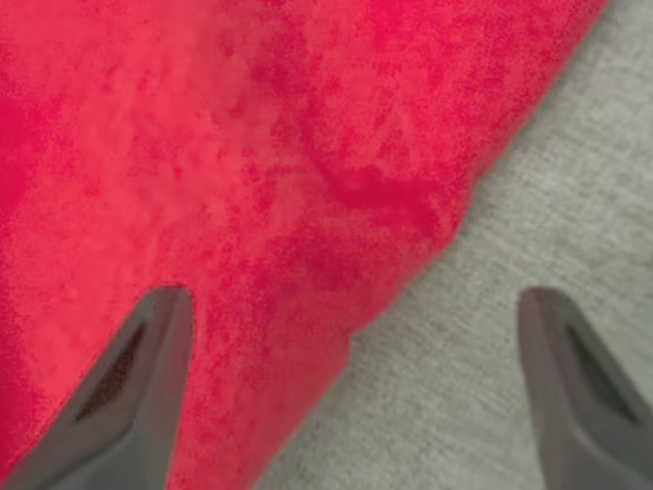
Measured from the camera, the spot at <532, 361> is 10 cm away.
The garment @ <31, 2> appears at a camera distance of 18 cm.
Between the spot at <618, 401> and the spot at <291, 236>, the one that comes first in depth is the spot at <618, 401>.
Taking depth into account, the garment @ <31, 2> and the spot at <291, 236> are 8 cm apart.
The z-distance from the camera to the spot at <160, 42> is 16 cm.
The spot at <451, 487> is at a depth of 16 cm.
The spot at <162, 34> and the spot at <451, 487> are 11 cm apart.
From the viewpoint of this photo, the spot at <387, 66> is 15 cm away.
